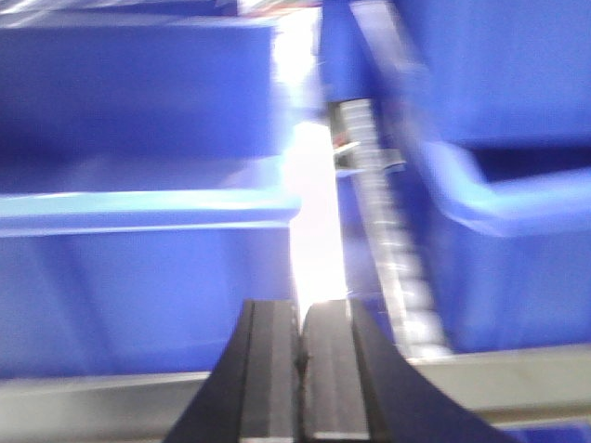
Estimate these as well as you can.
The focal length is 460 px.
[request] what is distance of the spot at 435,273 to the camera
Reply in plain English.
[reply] About 37.3 cm.
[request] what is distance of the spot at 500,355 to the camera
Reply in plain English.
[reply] About 34.2 cm.
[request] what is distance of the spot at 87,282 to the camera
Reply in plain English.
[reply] About 28.5 cm.
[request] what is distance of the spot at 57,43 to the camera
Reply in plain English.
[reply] About 51.0 cm.
